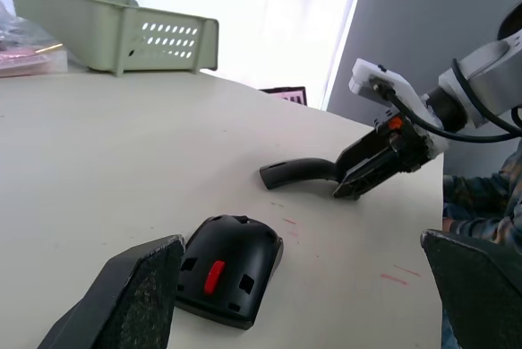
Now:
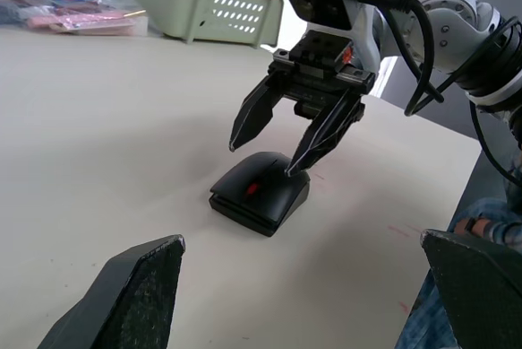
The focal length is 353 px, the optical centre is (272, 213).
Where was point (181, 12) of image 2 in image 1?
[105, 42]
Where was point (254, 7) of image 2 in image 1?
[188, 31]
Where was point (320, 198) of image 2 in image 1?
[299, 253]
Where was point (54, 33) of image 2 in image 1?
out of view
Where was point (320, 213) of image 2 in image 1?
[303, 276]
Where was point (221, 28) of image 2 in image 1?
[154, 56]
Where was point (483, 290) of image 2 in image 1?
on the gripper
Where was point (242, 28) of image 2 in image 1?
[177, 53]
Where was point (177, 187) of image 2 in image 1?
hidden
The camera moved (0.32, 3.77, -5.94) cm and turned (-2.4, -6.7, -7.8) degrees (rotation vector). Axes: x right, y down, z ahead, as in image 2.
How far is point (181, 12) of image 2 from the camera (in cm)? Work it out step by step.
In image 1: (105, 42)
Lens distortion: small
With the camera's turn undone = (105, 42) rotated by (2.4, 6.7, 7.8) degrees = (175, 13)
Shift in x = 175 - 181 = -6 px, too small to triangulate
Depth by eye ~ 65.0 cm
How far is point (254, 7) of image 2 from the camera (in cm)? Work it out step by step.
In image 1: (188, 31)
Lens distortion: small
With the camera's turn undone = (188, 31) rotated by (2.4, 6.7, 7.8) degrees = (255, 8)
Shift in x = 255 - 254 = 1 px, too small to triangulate
Depth by eye ~ 75.0 cm
